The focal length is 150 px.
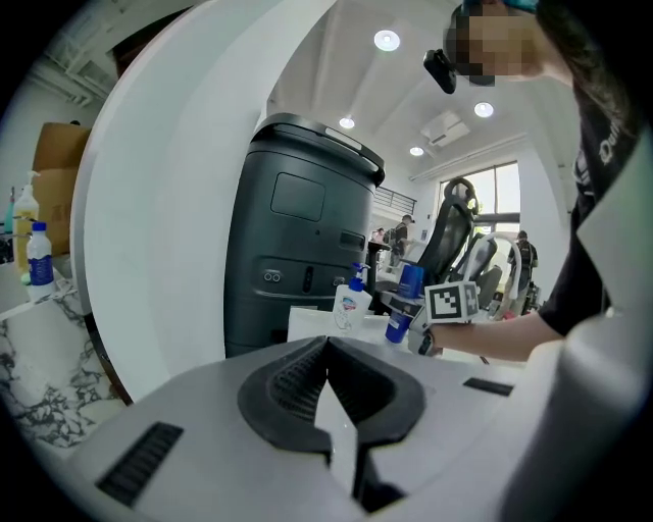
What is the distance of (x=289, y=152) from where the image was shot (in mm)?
407

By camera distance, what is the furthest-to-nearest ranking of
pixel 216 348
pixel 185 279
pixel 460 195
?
pixel 460 195 > pixel 216 348 > pixel 185 279

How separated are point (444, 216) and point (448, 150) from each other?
621.8 cm

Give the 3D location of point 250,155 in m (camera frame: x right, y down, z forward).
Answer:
(-0.237, -0.331, 0.397)

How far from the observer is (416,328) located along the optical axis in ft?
0.823

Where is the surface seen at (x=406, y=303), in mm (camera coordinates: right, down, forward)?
(163, 86, 286)

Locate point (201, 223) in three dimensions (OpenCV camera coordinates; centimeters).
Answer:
(-22.6, -6.8, 23.0)

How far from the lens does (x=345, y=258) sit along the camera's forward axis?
1.845 feet

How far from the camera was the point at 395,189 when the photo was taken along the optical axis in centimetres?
581.4

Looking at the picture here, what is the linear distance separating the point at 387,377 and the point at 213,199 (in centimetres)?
35.9

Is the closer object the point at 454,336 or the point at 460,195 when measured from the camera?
the point at 454,336

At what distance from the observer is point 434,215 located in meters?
5.247

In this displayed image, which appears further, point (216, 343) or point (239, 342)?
point (239, 342)

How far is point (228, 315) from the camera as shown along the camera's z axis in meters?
0.444

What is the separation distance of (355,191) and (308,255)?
0.960 ft

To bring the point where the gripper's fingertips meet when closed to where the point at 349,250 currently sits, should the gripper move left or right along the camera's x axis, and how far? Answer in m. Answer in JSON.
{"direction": "right", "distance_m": 0.078}

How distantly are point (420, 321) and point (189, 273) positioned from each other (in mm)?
424

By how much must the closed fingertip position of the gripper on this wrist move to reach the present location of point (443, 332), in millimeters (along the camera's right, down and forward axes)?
(200, 75, 111)

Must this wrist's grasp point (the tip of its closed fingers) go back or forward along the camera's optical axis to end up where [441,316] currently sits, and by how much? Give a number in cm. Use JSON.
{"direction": "forward", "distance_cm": 10.8}

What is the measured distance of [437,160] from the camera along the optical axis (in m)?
4.468

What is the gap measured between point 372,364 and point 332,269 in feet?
1.566

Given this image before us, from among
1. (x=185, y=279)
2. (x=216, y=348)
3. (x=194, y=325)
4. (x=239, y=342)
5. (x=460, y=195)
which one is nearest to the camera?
(x=185, y=279)

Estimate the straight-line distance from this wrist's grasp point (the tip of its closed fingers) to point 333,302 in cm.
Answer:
46.9

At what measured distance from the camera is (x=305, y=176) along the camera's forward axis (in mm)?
439

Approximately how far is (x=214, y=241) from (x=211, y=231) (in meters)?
0.026

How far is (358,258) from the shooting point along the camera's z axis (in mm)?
603

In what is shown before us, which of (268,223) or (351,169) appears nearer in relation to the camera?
(268,223)
